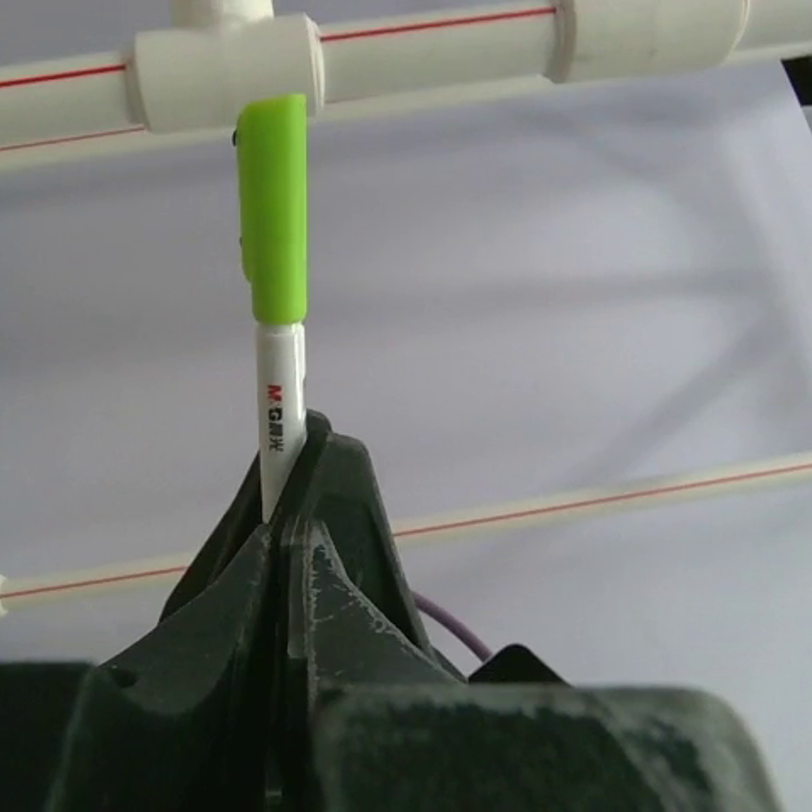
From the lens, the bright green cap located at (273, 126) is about 12.3 cm away.
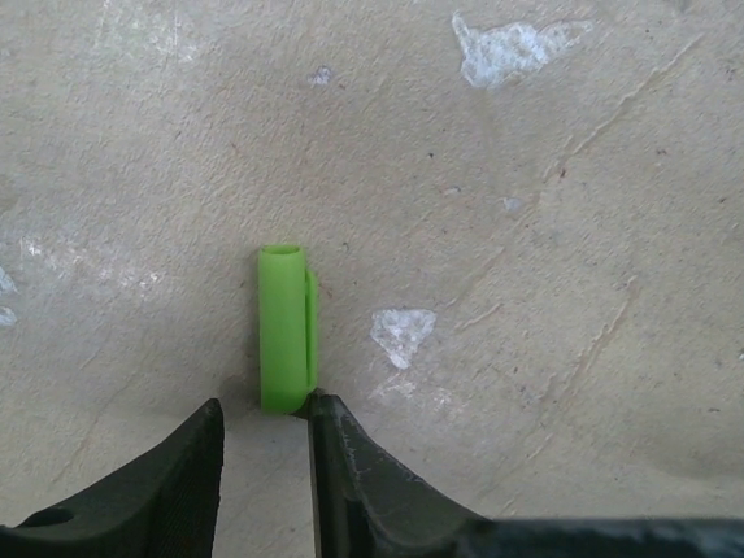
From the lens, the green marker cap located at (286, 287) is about 13.1 cm away.
